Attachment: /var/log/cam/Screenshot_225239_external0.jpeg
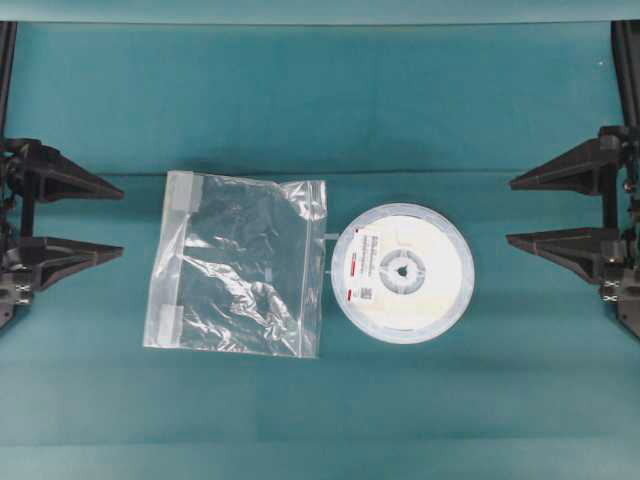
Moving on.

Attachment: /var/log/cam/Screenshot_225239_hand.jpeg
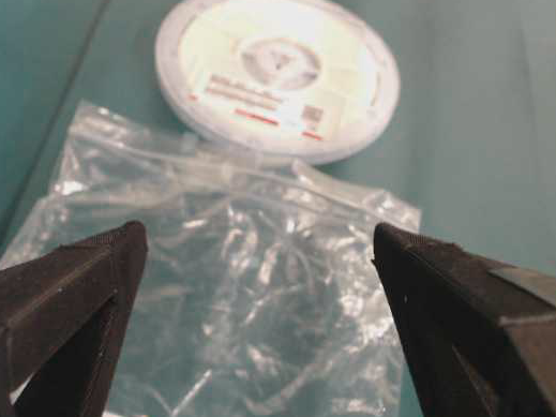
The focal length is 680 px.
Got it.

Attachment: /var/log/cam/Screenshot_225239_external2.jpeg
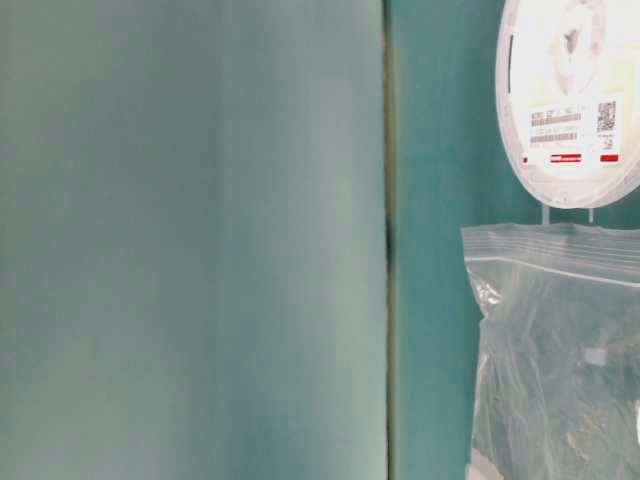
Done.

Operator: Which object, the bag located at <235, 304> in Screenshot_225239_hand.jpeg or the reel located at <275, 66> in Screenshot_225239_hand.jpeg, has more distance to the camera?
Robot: The farther one is the reel.
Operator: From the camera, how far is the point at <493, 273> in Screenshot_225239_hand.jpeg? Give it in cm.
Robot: Maybe 10.8 centimeters.
